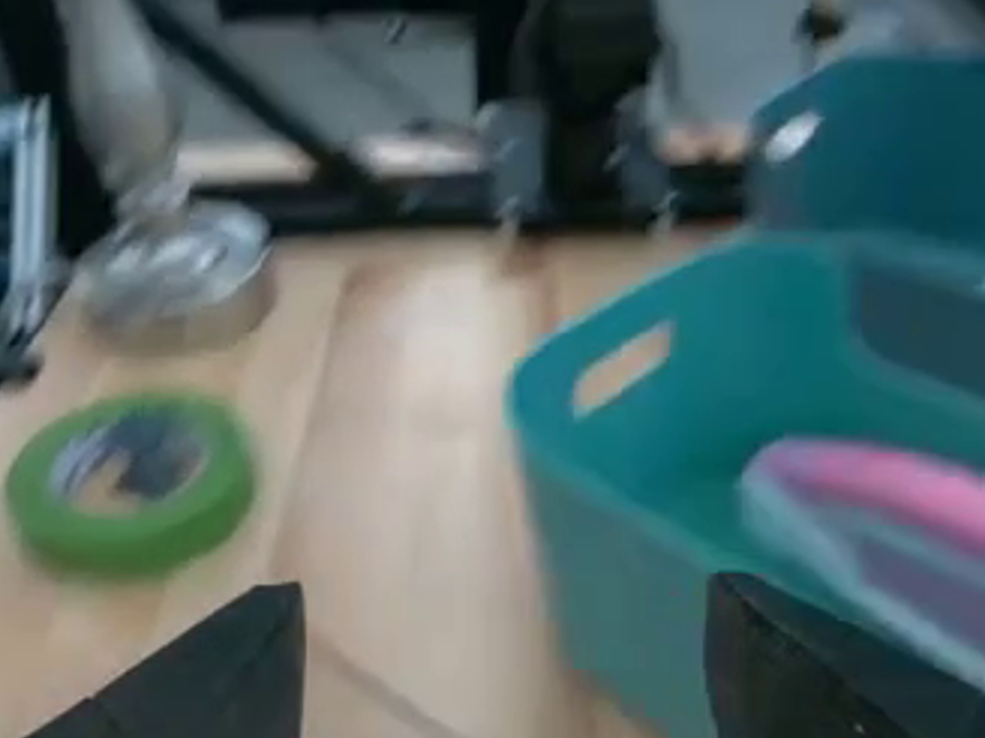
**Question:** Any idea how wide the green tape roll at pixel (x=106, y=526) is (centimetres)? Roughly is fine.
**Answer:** 11

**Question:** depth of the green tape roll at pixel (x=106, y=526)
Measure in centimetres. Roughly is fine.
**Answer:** 45

